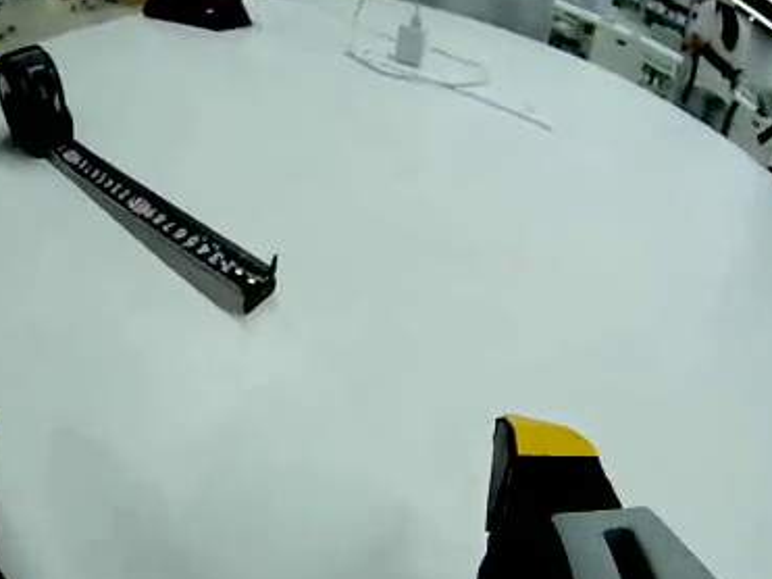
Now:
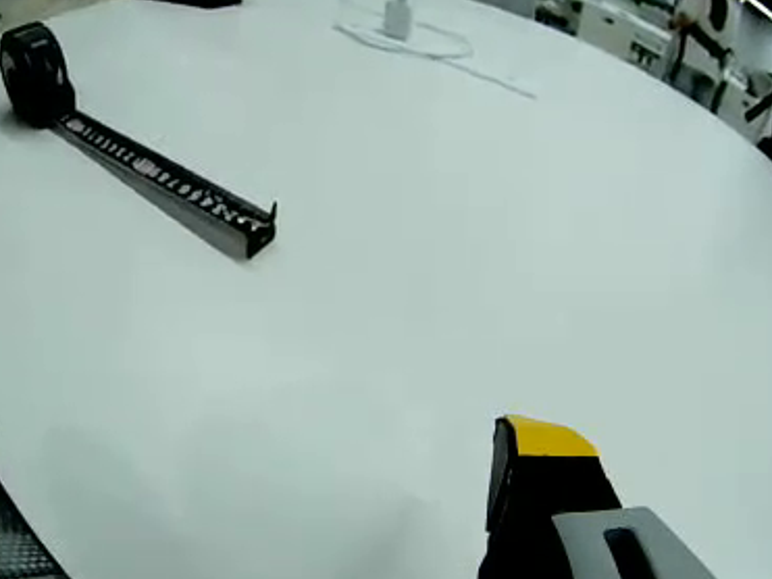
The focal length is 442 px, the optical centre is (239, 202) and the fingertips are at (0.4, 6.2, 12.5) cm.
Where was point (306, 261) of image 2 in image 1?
[307, 316]
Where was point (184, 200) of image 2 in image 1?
[179, 247]
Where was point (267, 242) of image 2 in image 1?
[266, 295]
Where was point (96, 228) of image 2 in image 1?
[87, 272]
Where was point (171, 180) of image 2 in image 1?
[167, 222]
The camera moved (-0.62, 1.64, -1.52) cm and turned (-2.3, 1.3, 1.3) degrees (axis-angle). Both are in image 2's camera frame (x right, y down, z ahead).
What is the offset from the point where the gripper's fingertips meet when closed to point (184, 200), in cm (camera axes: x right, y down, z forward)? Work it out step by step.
Match in image 1: (179, 247)
Lens distortion: small
Corrected for the turn = (179, 247) rotated by (2.3, -1.3, -1.3) degrees = (170, 231)
Shift in y = 231 - 200 = 31 px
Pixels from centre = 231 - 202 = 29 px
Depth = (focal length * move down - pixels from centre * move ahead) / shift = (442 * 1.64 - 29 * (-1.52)) / 31 = (724.88 - (-44.08)) / 31 = 768.96 / 31 = 24.8 cm
Right of the camera = (x - centre x) * depth / focal length = (184 - 239) * 24.8 / 442 = -3.1 cm
Down from the camera = (y - centre y) * depth / focal length = (200 - 202) * 24.8 / 442 = -0.1 cm
From the fingertips = (right, down, depth) - fingertips = (-3.1, -0.1, 24.8) - (0.4, 6.2, 12.5) = (-3.5, -6.3, 12.3) cm
Between the fingers? no
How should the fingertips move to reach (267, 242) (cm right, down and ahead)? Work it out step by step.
Match in image 1: (266, 295)
Lens distortion: small
Corrected for the turn = (266, 295) rotated by (2.3, -1.3, -1.3) degrees = (258, 276)
Shift in y = 276 - 242 = 34 px
Pixels from centre = 276 - 202 = 74 px
Depth = (focal length * move down - pixels from centre * move ahead) / shift = (442 * 1.64 - 74 * (-1.52)) / 34 = (724.88 - (-112.48)) / 34 = 837.36 / 34 = 24.6 cm
Right of the camera = (x - centre x) * depth / focal length = (267 - 239) * 24.6 / 442 = 1.6 cm
Down from the camera = (y - centre y) * depth / focal length = (242 - 202) * 24.6 / 442 = 2.2 cm
From the fingertips = (right, down, depth) - fingertips = (1.6, 2.2, 24.6) - (0.4, 6.2, 12.5) = (1.2, -4.0, 12.1) cm
Between the fingers? no
